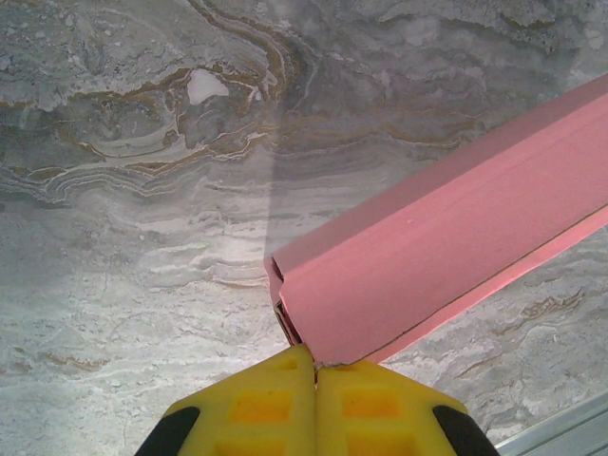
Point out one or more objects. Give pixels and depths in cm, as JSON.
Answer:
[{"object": "pink paper box", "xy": [446, 247], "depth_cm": 10.8}]

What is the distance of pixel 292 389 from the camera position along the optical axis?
69mm

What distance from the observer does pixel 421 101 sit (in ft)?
0.75

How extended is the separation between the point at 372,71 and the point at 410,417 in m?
0.20

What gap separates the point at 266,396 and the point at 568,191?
0.346 feet

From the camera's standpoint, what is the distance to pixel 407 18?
0.22 metres

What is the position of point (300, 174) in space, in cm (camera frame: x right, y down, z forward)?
(-0.5, -3.2, 21.9)

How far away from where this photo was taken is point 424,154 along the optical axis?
0.762 ft

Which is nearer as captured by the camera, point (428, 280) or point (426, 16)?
point (428, 280)

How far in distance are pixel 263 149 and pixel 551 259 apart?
0.699ft

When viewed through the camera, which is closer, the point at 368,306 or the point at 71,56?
the point at 368,306

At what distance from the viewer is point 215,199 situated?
0.21 m

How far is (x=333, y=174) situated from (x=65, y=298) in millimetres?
165

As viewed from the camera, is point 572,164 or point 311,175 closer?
point 572,164

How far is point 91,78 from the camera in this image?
0.630 feet

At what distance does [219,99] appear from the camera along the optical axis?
0.21 metres

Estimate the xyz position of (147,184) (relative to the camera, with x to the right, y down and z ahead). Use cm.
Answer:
(-8.8, -2.4, 20.3)

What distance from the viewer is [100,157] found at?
197 mm
